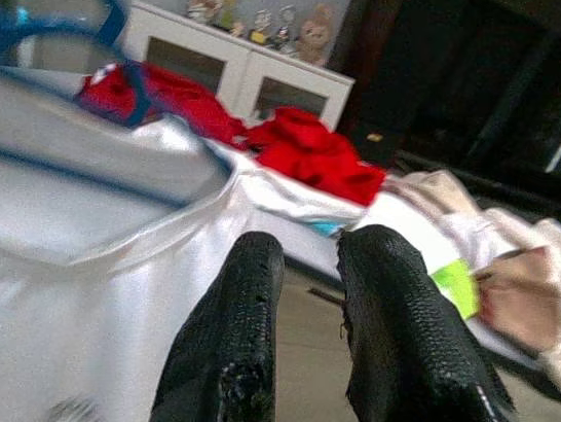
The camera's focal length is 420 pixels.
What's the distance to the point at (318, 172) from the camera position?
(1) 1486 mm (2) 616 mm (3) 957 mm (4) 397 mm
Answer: 2
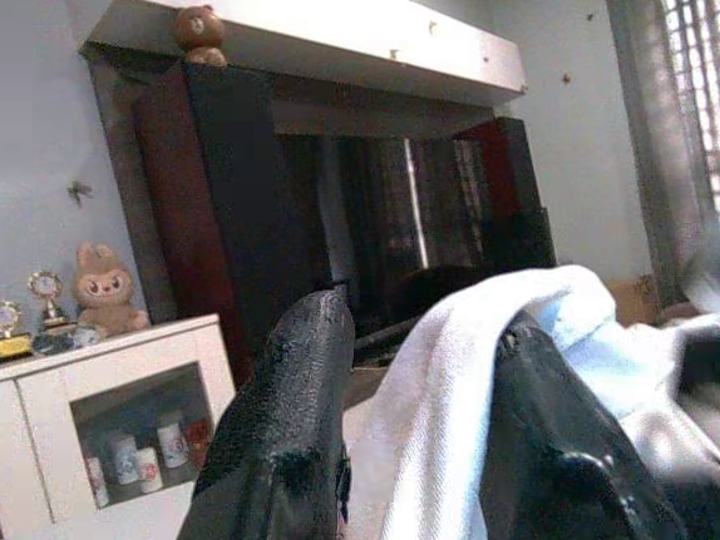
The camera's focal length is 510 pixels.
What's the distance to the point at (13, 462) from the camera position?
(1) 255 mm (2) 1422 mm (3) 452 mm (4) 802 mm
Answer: 4
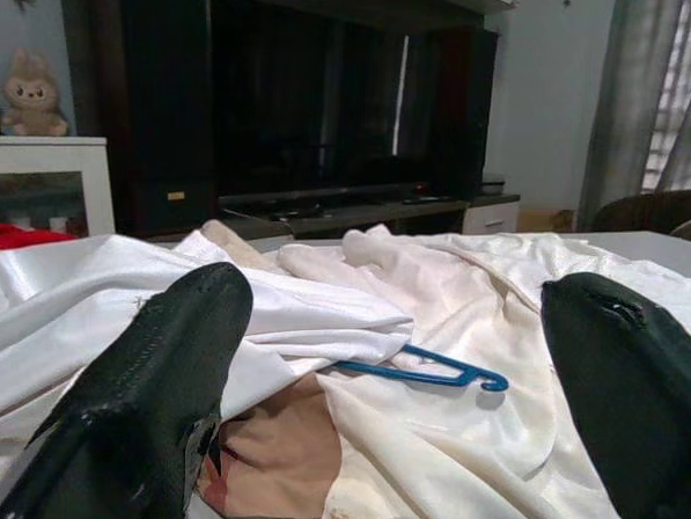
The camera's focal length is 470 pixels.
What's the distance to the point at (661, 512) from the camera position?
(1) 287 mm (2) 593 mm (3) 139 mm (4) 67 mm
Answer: 4
